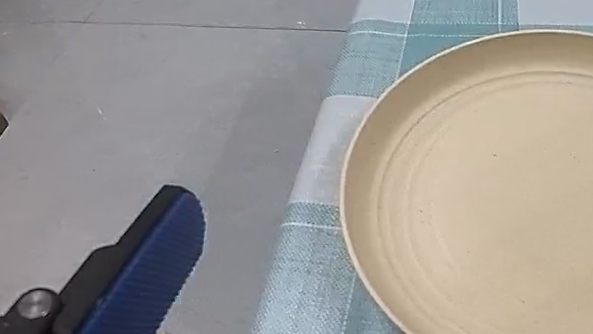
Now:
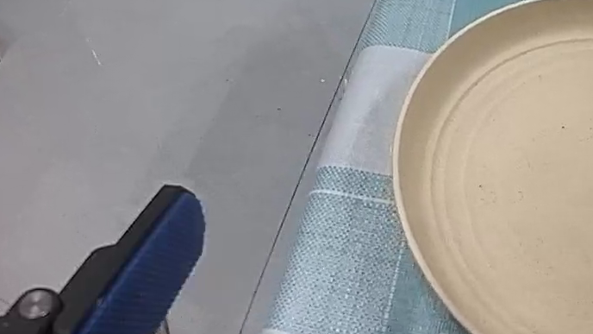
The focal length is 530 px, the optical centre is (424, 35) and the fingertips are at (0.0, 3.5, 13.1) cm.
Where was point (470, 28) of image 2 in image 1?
[409, 74]
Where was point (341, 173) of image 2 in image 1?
[306, 208]
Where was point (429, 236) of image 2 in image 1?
[374, 257]
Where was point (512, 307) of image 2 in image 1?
[450, 313]
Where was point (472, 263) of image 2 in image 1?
[413, 277]
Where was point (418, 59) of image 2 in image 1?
[366, 105]
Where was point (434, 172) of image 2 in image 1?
[380, 202]
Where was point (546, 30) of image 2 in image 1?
[480, 69]
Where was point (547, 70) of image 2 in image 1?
[481, 105]
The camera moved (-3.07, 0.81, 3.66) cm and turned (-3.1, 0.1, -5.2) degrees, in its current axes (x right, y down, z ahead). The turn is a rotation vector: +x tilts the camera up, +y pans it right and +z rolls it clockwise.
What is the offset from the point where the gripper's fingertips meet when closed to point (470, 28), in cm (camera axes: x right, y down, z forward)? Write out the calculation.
Same point in image 1: (409, 74)
Lens distortion: small
Corrected for the turn = (409, 74) rotated by (3.1, -0.1, 5.2) degrees = (406, 44)
Disparity in x = 406 - 470 = -64 px
Pixels from centre = 406 - 424 = -18 px
Depth = (focal length × move right - pixels from centre × move ahead) / disparity = (530 × (-3.07) - (-18) × 3.66) / (-64) = (-1627.1 - (-65.88)) / (-64) = -1561.22 / (-64) = 24.4 cm
Right of the camera = (x - centre x) × depth / focal length = (470 - 424) × 24.4 / 530 = 2.1 cm
Down from the camera = (y - centre y) × depth / focal length = (28 - 35) × 24.4 / 530 = -0.3 cm
From the fingertips = (right, down, depth) - fingertips = (2.1, -0.3, 24.4) - (0.0, 3.5, 13.1) = (2.1, -3.8, 11.3) cm
Between the fingers? no
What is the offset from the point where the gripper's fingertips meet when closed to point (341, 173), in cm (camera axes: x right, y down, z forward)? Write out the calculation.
Same point in image 1: (306, 208)
Lens distortion: too large to triangulate
Estimated depth ≈ 21.0 cm
Right of the camera ≈ -3.4 cm
Down from the camera ≈ 5.7 cm
From the fingertips = (right, down, depth) - fingertips = (-3.4, 5.7, 21.0) - (0.0, 3.5, 13.1) = (-3.4, 2.2, 7.9) cm
Between the fingers? no
